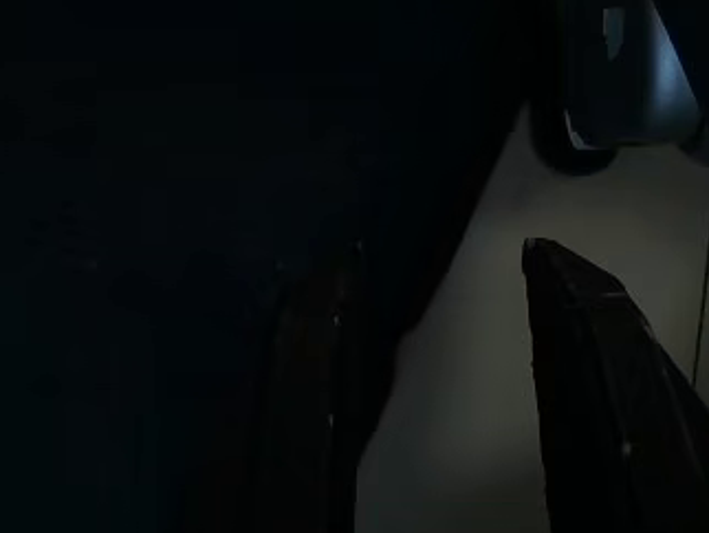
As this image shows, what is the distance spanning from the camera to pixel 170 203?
547mm

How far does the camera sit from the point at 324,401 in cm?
8.1

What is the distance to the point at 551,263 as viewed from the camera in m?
0.097

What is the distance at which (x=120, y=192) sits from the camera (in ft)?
1.784

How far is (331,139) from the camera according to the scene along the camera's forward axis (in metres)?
0.550

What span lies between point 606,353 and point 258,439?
1.27 inches

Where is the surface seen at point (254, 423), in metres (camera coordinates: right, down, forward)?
(-0.009, 0.013, 0.079)

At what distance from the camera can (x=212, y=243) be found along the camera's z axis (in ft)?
1.821

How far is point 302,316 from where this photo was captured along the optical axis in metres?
0.091

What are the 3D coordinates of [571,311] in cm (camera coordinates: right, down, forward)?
(2.2, 0.4, 9.0)

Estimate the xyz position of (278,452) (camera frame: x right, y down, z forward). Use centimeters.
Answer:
(-0.6, 1.5, 7.6)

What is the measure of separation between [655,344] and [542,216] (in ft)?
1.677

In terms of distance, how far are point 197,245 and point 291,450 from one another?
1.599ft

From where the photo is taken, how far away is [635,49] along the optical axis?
0.836ft

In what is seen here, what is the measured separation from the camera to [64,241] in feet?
1.802
